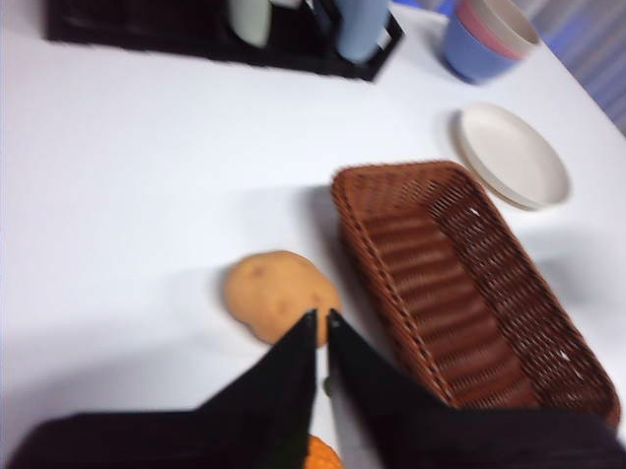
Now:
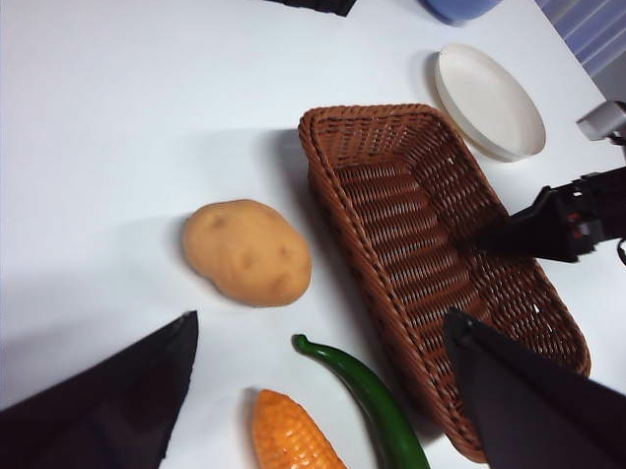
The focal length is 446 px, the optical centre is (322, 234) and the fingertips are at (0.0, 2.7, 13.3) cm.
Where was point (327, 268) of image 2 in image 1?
[356, 314]
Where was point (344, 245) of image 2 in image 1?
[372, 292]
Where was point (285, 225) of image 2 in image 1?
[317, 273]
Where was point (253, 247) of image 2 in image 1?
[288, 294]
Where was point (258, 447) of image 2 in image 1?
out of view
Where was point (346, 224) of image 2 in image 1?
[374, 272]
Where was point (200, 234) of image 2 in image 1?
[240, 282]
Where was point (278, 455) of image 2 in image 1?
out of view
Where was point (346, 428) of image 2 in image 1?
out of view
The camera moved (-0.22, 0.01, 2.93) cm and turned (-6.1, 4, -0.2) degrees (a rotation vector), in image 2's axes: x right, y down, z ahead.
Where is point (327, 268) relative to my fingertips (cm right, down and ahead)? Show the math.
Same point in image 1: (356, 314)
Lens distortion: small
Without the rotation = (356, 314) rotated by (6.1, -4, 0.2) degrees = (324, 266)
Shift in x = 324 - 327 = -3 px, too small to triangulate
Depth ≈ 38.5 cm
Right of the camera = (x - centre x) × depth / focal length = (327 - 322) × 38.5 / 446 = 0.4 cm
Down from the camera = (y - centre y) × depth / focal length = (268 - 234) × 38.5 / 446 = 2.9 cm
Offset = (right, down, depth) - fingertips = (0.4, 2.9, 38.5) - (0.0, 2.7, 13.3) = (0.4, 0.2, 25.2) cm
Would the fingertips close on that exact spot? no
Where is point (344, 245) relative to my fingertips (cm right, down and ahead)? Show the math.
Same point in image 1: (372, 292)
Lens distortion: small
Without the rotation = (372, 292) rotated by (6.1, -4, 0.2) degrees = (340, 244)
Shift in x = 340 - 344 = -4 px, too small to triangulate
Depth ≈ 37.0 cm
Right of the camera = (x - centre x) × depth / focal length = (344 - 322) × 37.0 / 446 = 1.8 cm
Down from the camera = (y - centre y) × depth / focal length = (245 - 234) × 37.0 / 446 = 0.9 cm
Offset = (right, down, depth) - fingertips = (1.8, 0.9, 37.0) - (0.0, 2.7, 13.3) = (1.8, -1.8, 23.7) cm
Would the fingertips close on that exact spot? no
